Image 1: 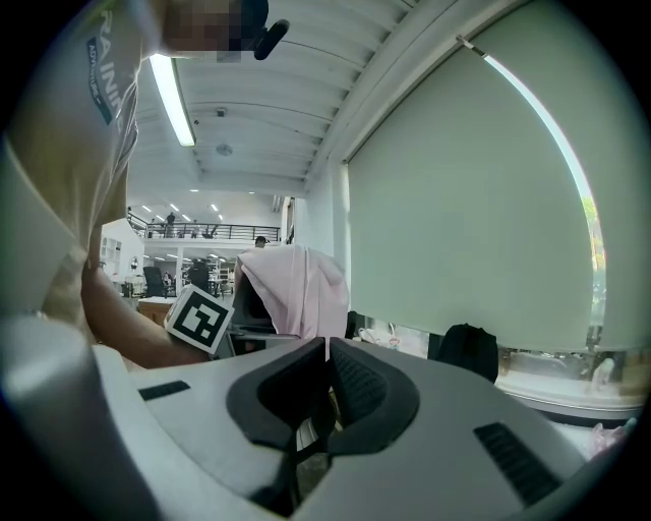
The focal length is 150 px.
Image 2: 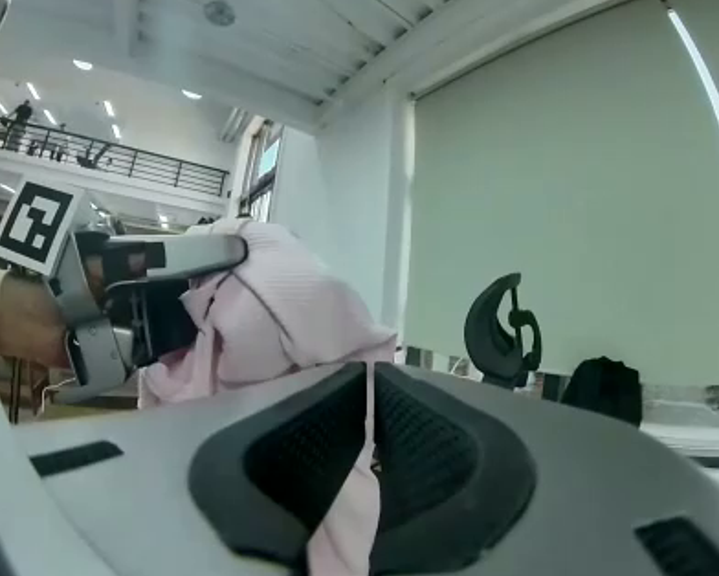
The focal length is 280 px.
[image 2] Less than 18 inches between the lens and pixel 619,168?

Nope.

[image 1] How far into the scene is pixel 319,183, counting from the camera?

82.2 inches.

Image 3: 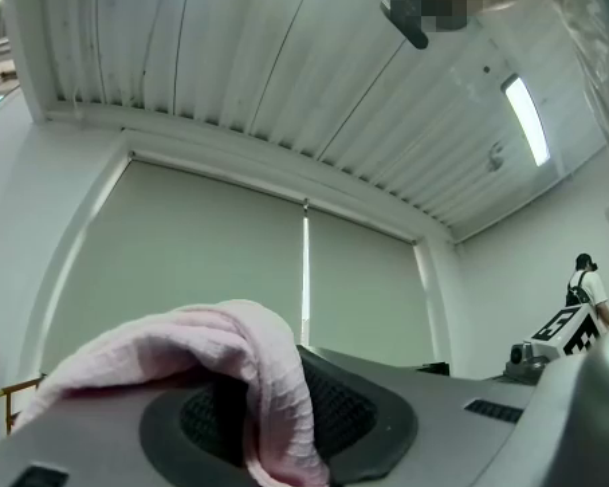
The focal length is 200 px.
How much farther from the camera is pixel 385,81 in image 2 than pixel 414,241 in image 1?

30.4 inches.

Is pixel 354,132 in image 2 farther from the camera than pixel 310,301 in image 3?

Yep.

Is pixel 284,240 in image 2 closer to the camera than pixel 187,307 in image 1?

Nope.

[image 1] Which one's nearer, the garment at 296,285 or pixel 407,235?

The garment at 296,285.

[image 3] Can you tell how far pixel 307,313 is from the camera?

62.0 inches.

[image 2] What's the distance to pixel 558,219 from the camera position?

42.7 inches.

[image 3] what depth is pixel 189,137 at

56.8 inches.

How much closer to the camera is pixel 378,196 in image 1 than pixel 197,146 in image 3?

8.9 inches.

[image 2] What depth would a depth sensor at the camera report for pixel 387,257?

67.6 inches.

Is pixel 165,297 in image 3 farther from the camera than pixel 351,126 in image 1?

Nope.

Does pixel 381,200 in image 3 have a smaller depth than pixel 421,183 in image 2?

Nope.

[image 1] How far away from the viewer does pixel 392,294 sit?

44.4 inches.

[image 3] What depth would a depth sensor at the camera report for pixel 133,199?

48.1 inches.

